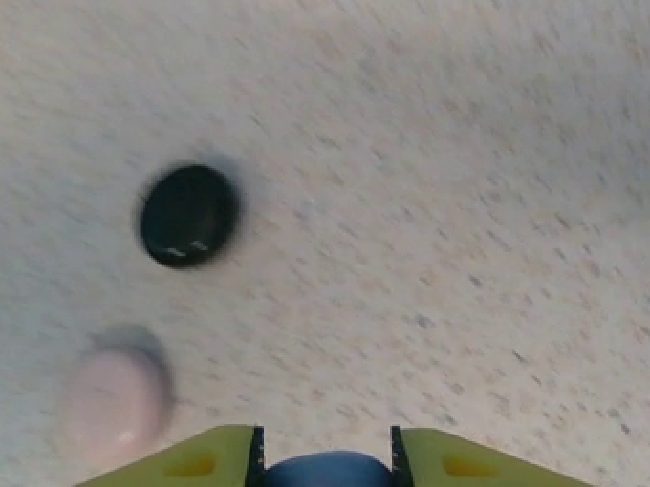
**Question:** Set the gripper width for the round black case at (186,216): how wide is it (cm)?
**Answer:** 4.5 centimeters

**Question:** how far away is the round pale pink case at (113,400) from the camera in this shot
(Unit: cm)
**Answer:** 31.3 centimeters

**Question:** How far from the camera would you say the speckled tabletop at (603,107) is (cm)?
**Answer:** 29.8 centimeters

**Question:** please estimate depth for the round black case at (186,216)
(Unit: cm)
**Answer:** 32.9 centimeters

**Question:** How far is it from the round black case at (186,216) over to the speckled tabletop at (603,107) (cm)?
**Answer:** 18.0 centimeters

